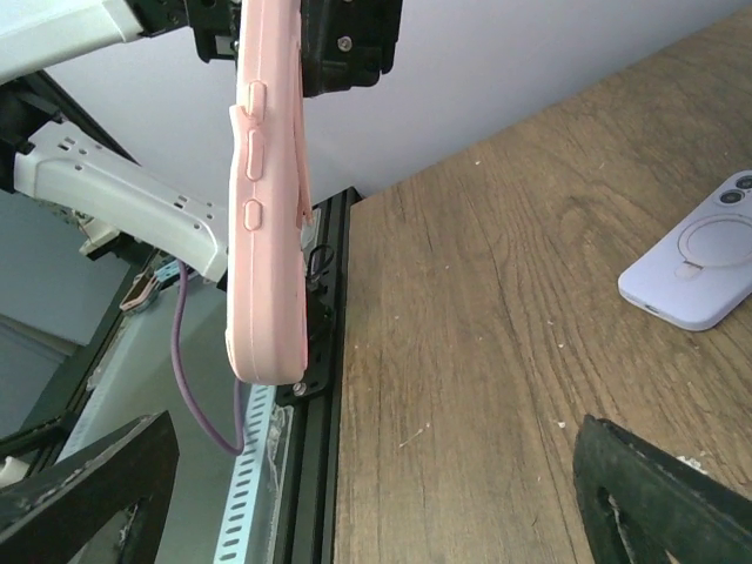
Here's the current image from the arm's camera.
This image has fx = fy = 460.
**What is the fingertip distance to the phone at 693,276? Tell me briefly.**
Something like 344 mm.

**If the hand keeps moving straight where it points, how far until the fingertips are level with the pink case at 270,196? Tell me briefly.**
29 mm from the fingertips.

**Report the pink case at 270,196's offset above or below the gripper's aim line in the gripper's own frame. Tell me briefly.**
45 mm up relative to the gripper axis.

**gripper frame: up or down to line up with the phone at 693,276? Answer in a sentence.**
It's down.

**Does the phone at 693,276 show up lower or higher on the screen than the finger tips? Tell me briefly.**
In the frame, the phone at 693,276 appears higher than the finger tips.

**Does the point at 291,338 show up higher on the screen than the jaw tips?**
Yes.

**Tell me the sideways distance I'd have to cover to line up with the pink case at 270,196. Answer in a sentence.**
I'd say 25 mm left.

